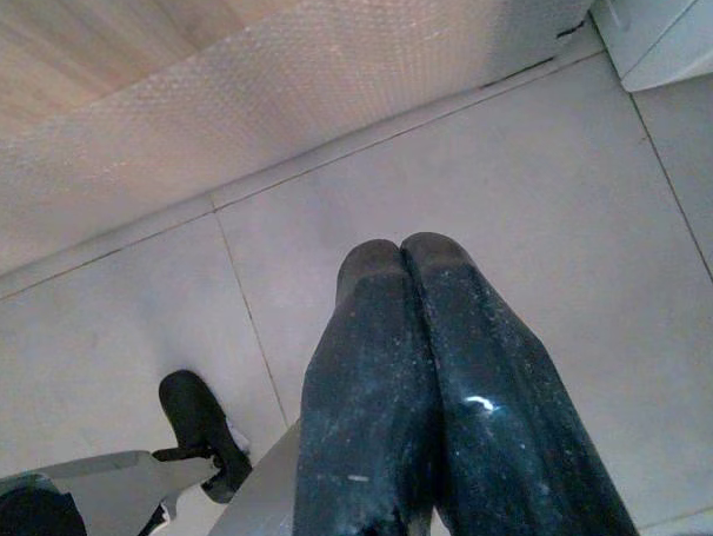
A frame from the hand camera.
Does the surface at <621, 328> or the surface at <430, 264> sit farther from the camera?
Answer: surface at <621, 328>
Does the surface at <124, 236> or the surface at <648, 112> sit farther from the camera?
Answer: surface at <124, 236>
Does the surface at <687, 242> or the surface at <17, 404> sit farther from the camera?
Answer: surface at <17, 404>
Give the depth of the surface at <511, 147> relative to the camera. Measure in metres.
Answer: 0.619
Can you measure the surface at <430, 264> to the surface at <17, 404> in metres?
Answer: 0.847
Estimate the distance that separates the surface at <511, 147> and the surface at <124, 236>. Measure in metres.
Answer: 0.564
